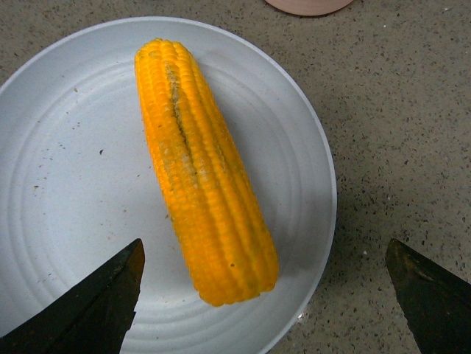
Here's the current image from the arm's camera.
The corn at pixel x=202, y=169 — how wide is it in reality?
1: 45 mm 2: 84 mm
1
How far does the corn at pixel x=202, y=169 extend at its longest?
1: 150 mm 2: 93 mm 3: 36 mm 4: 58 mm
1
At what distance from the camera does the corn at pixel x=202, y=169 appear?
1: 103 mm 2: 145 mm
2
